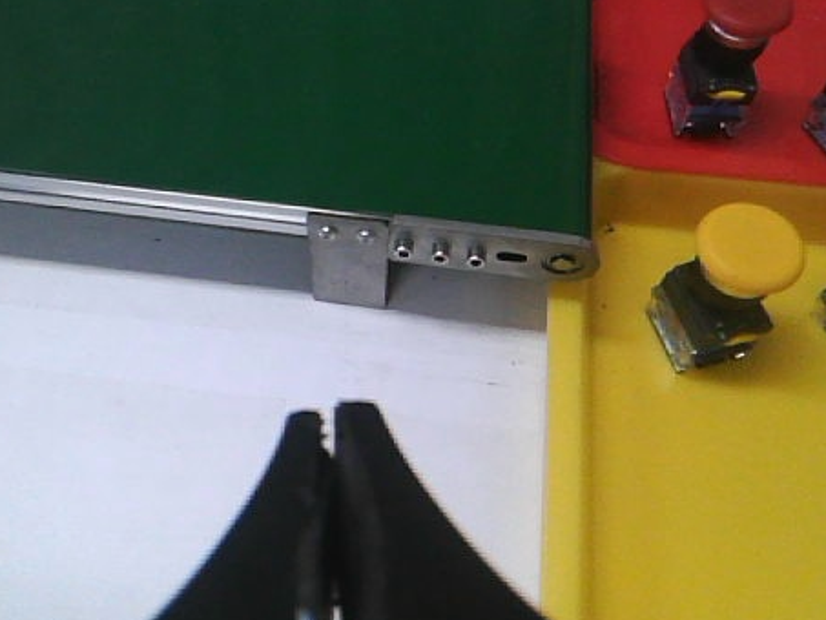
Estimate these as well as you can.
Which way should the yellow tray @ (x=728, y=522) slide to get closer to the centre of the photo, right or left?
left
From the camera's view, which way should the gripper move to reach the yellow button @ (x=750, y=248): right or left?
right
